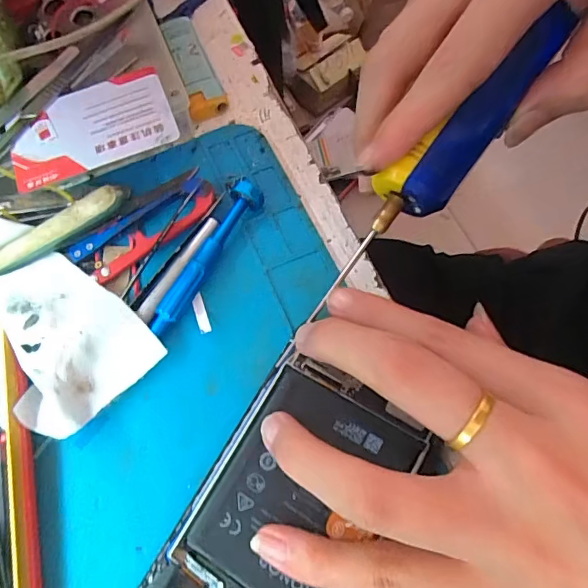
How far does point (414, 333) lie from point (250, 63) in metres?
0.20

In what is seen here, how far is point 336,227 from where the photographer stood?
24.2 centimetres

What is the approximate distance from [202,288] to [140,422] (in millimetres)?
67

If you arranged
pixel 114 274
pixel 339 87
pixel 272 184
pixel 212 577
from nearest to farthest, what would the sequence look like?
pixel 212 577
pixel 114 274
pixel 272 184
pixel 339 87

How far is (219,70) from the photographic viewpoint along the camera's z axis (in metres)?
0.28

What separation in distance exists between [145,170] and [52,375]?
0.12 m

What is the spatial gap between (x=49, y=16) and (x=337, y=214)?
200 mm

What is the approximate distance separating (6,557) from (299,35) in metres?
1.36

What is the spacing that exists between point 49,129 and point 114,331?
0.11 meters

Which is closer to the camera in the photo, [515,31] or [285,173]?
[515,31]

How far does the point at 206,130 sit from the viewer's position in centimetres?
26.8

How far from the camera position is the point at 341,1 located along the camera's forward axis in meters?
1.44

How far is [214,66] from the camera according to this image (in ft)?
0.93

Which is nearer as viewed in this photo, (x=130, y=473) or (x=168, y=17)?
(x=130, y=473)

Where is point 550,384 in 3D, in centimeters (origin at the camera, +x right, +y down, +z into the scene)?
(7.9, 2.9, 16.4)

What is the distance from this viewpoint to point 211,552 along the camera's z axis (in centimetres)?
17.6

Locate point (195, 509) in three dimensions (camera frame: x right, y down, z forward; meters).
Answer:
(-0.040, 0.084, 0.183)

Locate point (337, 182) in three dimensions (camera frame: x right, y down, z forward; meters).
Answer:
(0.094, -0.271, 1.174)

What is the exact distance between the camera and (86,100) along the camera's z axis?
236 millimetres

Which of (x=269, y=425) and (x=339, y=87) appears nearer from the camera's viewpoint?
(x=269, y=425)

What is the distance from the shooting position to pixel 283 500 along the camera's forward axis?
0.602 feet

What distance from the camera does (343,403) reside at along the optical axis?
0.20 meters

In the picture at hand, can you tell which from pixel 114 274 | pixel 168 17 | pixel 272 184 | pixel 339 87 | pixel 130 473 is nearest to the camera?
pixel 130 473
